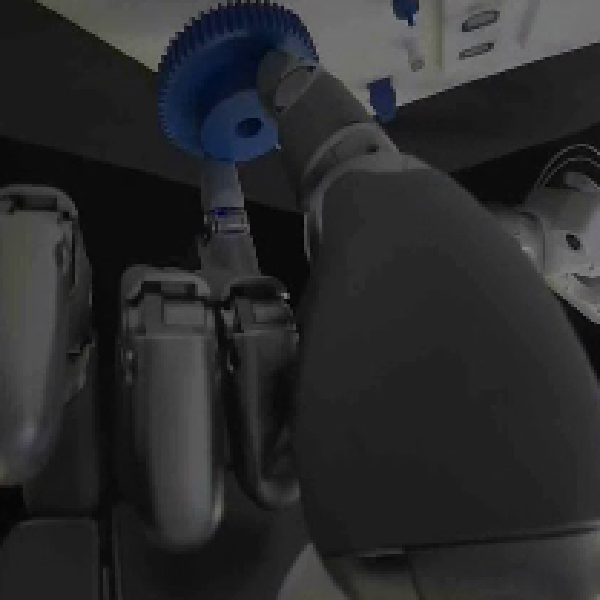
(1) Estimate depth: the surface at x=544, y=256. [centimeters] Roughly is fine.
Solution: 35 centimeters
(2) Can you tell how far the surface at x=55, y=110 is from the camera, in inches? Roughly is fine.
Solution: 8 inches
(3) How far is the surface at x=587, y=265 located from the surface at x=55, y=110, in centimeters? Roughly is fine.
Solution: 48 centimeters
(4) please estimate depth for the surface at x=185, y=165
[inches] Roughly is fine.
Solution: 14 inches
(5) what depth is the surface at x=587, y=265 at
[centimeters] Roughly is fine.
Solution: 33 centimeters
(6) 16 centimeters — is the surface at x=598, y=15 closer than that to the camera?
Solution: no
